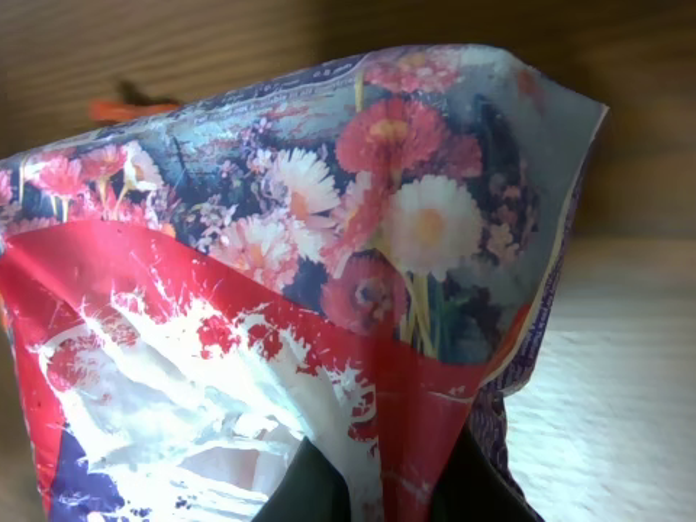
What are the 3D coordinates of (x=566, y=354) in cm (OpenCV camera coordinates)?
(8.2, 3.5, 17.2)

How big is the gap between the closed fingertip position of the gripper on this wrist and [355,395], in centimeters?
3.6

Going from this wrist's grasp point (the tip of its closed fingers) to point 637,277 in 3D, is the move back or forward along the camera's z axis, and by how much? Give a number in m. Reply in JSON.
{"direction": "forward", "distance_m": 0.058}

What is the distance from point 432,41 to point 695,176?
9.6 cm

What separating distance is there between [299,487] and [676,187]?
14.4 cm

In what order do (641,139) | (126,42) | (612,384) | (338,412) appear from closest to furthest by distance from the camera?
1. (338,412)
2. (641,139)
3. (612,384)
4. (126,42)

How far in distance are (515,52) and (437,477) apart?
14.1 cm

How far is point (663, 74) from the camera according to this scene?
13.4cm

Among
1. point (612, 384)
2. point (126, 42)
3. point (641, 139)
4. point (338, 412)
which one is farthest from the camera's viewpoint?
point (126, 42)

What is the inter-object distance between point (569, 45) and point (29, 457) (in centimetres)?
53.0

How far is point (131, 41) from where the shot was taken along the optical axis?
237 millimetres

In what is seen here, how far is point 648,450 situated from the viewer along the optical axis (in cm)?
16.6

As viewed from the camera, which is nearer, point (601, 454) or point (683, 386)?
point (683, 386)

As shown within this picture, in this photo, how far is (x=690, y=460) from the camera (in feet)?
0.523

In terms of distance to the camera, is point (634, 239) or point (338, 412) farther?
point (634, 239)

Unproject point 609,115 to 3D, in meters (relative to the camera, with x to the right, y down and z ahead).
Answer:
(0.083, -0.046, 0.144)

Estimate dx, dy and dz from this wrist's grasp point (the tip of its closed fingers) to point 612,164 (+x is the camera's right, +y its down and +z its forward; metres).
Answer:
(0.081, -0.066, 0.052)

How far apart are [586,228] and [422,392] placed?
0.400ft

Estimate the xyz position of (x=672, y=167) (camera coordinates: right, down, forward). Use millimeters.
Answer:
(101, -29, 139)

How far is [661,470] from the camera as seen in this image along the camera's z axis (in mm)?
166

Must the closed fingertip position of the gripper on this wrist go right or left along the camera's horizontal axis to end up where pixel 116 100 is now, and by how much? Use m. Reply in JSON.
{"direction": "left", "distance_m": 0.127}

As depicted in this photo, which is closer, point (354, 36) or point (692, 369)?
point (692, 369)

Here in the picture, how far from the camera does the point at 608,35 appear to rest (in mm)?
138

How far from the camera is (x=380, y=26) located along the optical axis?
0.568ft

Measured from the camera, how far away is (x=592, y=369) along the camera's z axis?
0.168 m

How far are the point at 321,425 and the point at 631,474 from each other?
16.6 centimetres

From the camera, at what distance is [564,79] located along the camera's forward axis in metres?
0.148
